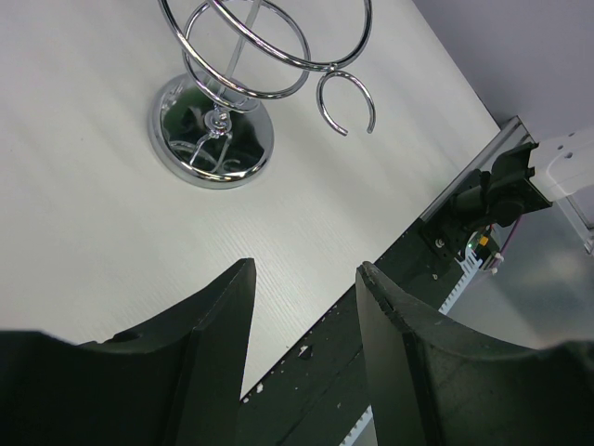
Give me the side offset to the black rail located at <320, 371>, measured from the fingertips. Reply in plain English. 2.0 cm right.
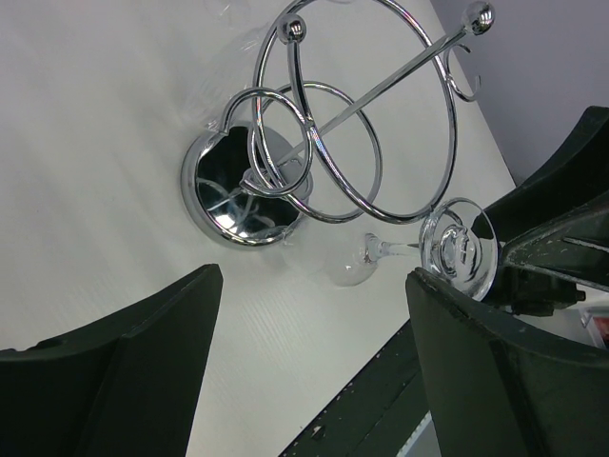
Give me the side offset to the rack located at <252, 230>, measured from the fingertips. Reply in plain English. 6.5 cm left.
